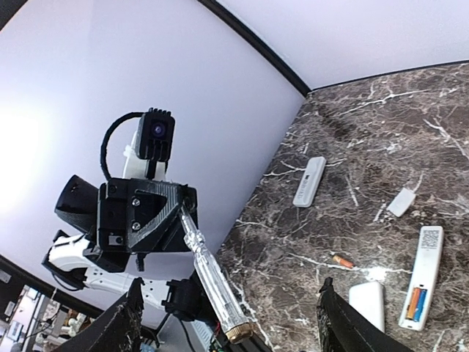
**Question:** Which of the image's two halves, right or left, should you print if you want the blue battery seen at (418, 314) out of the print?
**Answer:** Left.

**Question:** Would the centre of the photo get closer to the orange battery seen at (415, 293) if the orange battery seen at (415, 293) were nudged slightly rightward?
**Answer:** No.

**Question:** Which direction, right or left, do you sweep the blue battery seen at (418, 314) to get it farther from the gripper, as the camera sees it?
**Answer:** Right.

